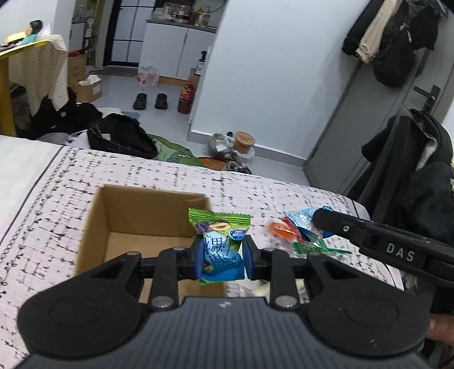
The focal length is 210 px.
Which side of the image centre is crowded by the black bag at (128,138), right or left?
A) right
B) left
B
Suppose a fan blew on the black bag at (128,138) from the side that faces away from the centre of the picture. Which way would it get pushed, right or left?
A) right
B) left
A
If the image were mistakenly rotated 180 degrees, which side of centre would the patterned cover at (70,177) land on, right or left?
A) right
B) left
A
